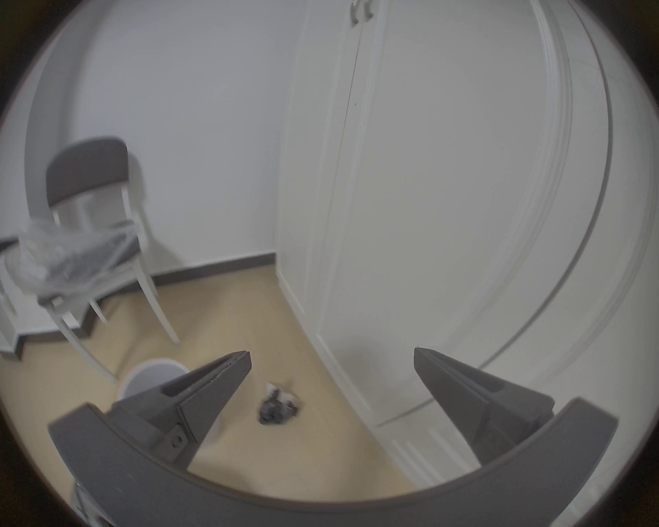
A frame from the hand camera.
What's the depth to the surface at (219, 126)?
Close to 56.5 centimeters.
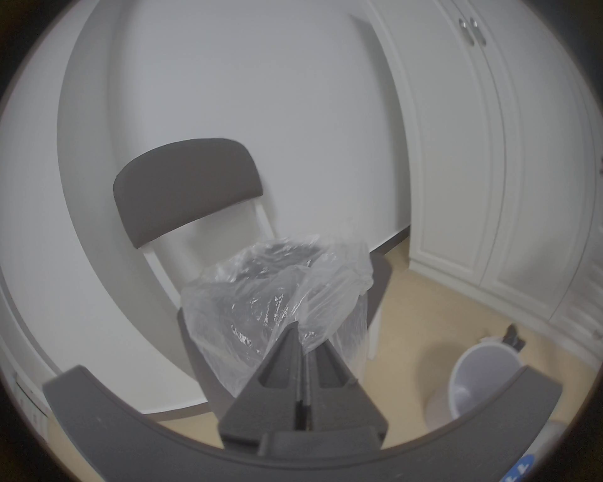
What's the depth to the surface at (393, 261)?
Close to 94.0 centimeters.
